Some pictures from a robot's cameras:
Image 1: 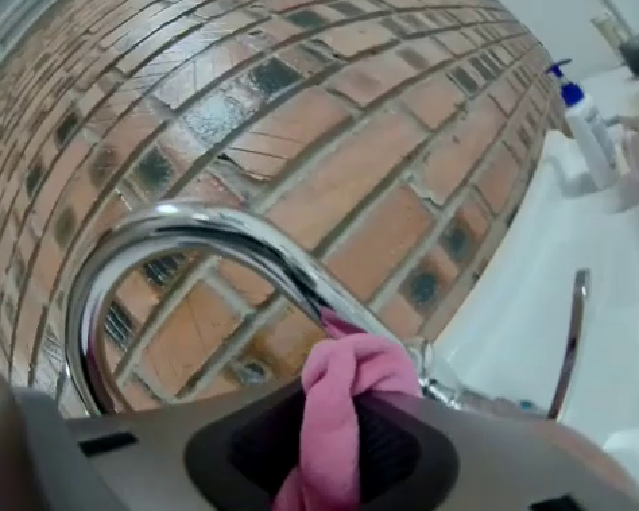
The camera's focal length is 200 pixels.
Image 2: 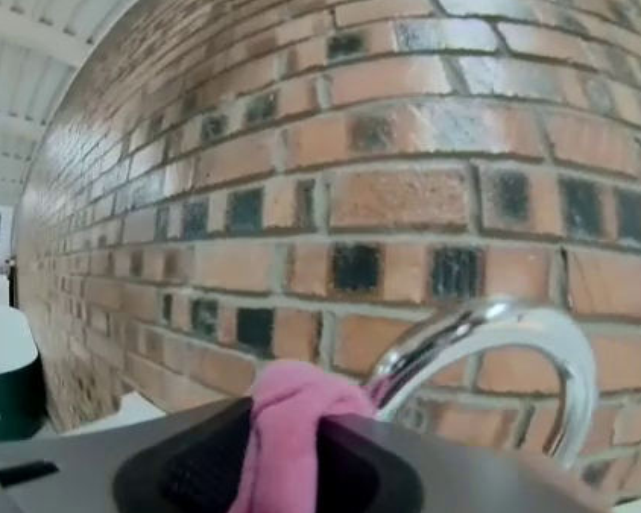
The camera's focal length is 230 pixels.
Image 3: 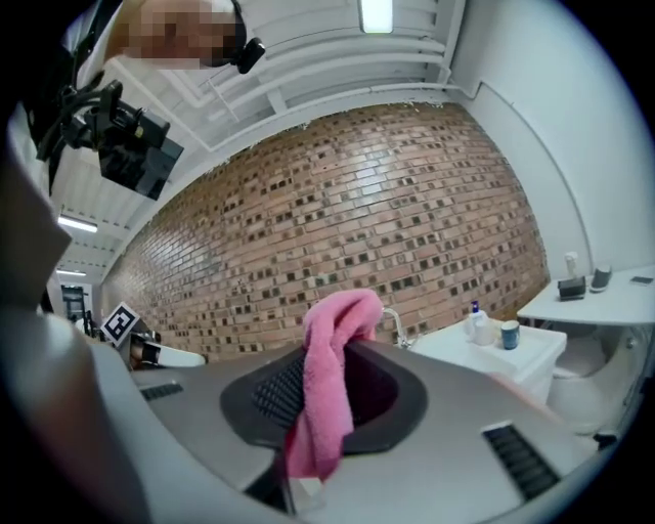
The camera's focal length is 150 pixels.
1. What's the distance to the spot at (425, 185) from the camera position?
0.772 metres
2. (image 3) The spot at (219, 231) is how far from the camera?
0.980 metres
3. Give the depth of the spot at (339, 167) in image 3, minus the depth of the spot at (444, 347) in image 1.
0.717 metres
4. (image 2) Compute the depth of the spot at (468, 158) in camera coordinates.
0.174 metres
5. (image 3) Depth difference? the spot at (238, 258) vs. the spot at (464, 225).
0.213 metres
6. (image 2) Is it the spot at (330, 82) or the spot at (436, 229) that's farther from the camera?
The spot at (330, 82)
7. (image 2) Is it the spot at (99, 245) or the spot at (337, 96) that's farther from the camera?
The spot at (99, 245)
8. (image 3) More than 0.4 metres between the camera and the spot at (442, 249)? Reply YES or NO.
YES
